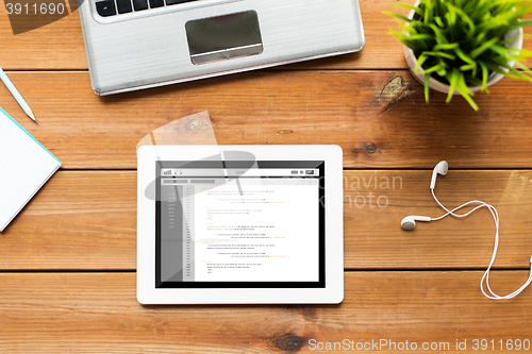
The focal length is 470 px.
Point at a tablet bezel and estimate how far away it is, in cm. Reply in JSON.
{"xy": [239, 292], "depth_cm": 55.2}
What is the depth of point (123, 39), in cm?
53.3
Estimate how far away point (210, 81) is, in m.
0.563
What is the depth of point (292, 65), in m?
0.566
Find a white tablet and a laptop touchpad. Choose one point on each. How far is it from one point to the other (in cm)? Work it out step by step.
White tablet: at (239, 224), depth ≈ 55.1 cm
Laptop touchpad: at (223, 37), depth ≈ 53.7 cm
Offset in the image plane ≈ 21.7 cm
Depth offset = 55.1 − 53.7 = 1.4 cm
Total distance = √(offset in the image plane² + depth offset²) = √(21.7² + 1.4²) = 21.7 cm
